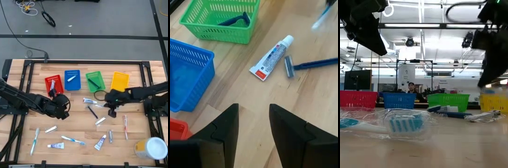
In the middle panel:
Query: Robot, is the tube at column 271, row 58 under 10 cm from your finger tips?
Result: no
Query: Before approaching the dark razor at column 236, row 20, how far must I move horizontally and vertically to be lined up, in centimetres? Answer in a sentence.
Result: The offset is 2.3 cm left and 7.7 cm up.
Query: For this image, determine the depth of the dark razor at column 236, row 20. (in centimetres) Tell me briefly.
Result: 33.9 cm or so.
